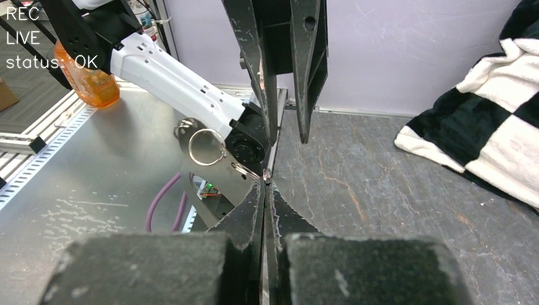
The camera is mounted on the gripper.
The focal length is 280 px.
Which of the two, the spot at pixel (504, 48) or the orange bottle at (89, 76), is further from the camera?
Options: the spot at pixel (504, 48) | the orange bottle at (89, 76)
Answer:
the orange bottle at (89, 76)
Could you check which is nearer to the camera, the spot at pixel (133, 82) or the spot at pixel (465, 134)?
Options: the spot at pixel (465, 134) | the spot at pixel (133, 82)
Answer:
the spot at pixel (133, 82)
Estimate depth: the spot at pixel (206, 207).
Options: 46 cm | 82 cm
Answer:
46 cm
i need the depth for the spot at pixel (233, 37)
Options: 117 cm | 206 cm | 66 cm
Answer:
66 cm
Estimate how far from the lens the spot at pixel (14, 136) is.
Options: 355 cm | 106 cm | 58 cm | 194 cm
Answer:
58 cm
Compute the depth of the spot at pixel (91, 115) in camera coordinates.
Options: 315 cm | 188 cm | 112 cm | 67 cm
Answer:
67 cm
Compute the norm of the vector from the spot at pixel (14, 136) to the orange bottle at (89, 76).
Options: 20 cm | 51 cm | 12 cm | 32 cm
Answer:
20 cm
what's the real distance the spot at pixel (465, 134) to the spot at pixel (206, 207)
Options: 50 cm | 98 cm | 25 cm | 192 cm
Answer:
50 cm
